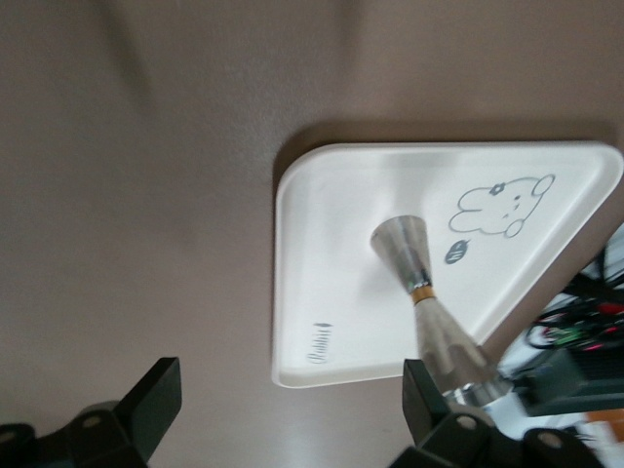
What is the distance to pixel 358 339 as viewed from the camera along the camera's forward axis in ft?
1.235

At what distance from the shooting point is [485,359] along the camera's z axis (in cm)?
19.6

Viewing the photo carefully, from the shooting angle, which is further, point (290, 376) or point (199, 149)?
point (290, 376)

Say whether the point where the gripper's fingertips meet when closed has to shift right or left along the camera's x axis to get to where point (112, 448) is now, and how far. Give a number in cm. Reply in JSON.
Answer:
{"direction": "left", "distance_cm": 3.9}

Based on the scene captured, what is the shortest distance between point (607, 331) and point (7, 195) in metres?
0.548

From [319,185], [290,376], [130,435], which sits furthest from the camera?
[290,376]

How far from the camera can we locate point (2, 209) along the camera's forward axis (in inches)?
8.05

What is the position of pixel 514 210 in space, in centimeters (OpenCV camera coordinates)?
(14.2, -2.0, 26.7)

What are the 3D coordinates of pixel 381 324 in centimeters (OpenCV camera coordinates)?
(6.3, 8.2, 36.0)

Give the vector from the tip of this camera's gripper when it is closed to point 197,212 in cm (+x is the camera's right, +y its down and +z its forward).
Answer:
(-6.0, -7.8, 6.3)

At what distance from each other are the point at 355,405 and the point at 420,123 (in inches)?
17.09

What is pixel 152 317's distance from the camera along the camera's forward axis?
29.9 cm

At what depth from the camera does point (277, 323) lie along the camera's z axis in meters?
0.321

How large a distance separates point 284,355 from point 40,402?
25.1 cm

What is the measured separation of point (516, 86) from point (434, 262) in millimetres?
143

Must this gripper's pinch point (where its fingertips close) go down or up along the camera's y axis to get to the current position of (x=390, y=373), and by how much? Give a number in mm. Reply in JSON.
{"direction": "down", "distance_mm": 96}

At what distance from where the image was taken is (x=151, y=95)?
172mm

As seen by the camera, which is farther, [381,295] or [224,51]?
[381,295]

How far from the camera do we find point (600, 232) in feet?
0.999

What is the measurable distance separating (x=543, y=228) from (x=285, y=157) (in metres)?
0.211

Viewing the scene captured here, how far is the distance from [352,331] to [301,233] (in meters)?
0.154

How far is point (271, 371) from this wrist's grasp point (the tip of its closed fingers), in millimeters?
255

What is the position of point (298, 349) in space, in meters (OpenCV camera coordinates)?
(-0.016, 0.109, 0.371)

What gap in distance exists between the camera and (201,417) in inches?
18.63

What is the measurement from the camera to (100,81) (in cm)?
16.4

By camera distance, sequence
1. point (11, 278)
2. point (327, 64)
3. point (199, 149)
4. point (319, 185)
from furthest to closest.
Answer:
1. point (11, 278)
2. point (319, 185)
3. point (199, 149)
4. point (327, 64)
